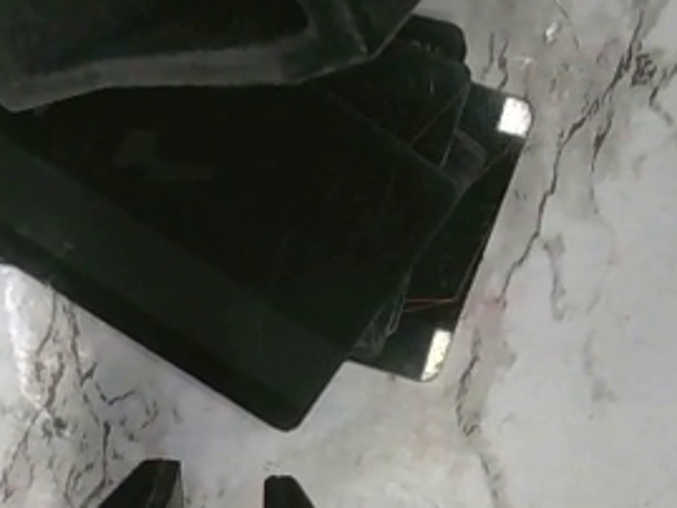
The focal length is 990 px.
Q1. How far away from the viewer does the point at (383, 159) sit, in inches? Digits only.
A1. 6.8

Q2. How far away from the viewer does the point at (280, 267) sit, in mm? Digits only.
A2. 173

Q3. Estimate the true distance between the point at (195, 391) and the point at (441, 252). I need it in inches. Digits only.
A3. 2.0

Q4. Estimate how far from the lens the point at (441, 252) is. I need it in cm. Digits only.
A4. 18.1

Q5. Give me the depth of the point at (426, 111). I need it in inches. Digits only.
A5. 6.9

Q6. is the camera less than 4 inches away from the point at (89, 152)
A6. no

